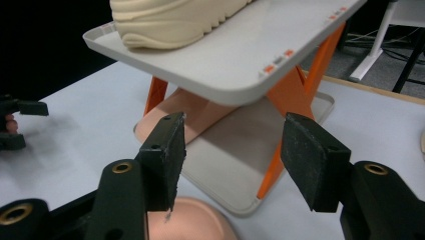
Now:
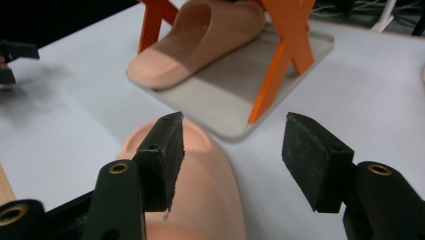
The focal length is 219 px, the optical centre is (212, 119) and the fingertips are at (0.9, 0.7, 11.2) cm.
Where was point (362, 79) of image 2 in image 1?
[363, 145]
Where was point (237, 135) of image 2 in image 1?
[246, 211]
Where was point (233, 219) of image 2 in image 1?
out of view
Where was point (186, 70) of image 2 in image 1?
[193, 132]
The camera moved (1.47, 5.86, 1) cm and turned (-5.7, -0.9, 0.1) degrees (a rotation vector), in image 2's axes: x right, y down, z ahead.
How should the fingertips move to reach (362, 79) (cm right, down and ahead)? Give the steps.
In image 1: (363, 145)
Lens distortion: small
Without the rotation = (363, 145) rotated by (5.7, 0.9, -0.1) degrees = (367, 123)
Shift in y = 123 - 79 = 44 px
Pixels from centre = 123 - 119 = 4 px
Depth = (focal length * move down - pixels from centre * move ahead) / shift = (219 * 5.86 - 4 * 1) / 44 = (1283.34 - 4) / 44 = 1279.34 / 44 = 29.1 cm
Right of the camera ~ 20.2 cm
Down from the camera ~ -5.4 cm
Offset = (right, down, depth) - fingertips = (20.2, -5.4, 29.1) - (0.9, 0.7, 11.2) = (19.3, -6.1, 17.9) cm
Is that point where the fingertips would close? no
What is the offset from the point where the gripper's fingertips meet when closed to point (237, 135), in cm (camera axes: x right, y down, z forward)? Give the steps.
In image 1: (246, 211)
Lens distortion: small
Without the rotation = (246, 211) rotated by (5.7, 0.9, -0.1) degrees = (248, 186)
Shift in y = 186 - 135 = 51 px
Pixels from centre = 186 - 119 = 67 px
Depth = (focal length * move down - pixels from centre * move ahead) / shift = (219 * 5.86 - 67 * 1) / 51 = (1283.34 - 67) / 51 = 1216.34 / 51 = 23.8 cm
Right of the camera = (x - centre x) * depth / focal length = (237 - 212) * 23.8 / 219 = 2.7 cm
Down from the camera = (y - centre y) * depth / focal length = (135 - 119) * 23.8 / 219 = 1.7 cm
Offset = (right, down, depth) - fingertips = (2.7, 1.7, 23.8) - (0.9, 0.7, 11.2) = (1.8, 1.0, 12.6) cm
Is that point where the fingertips would close? no
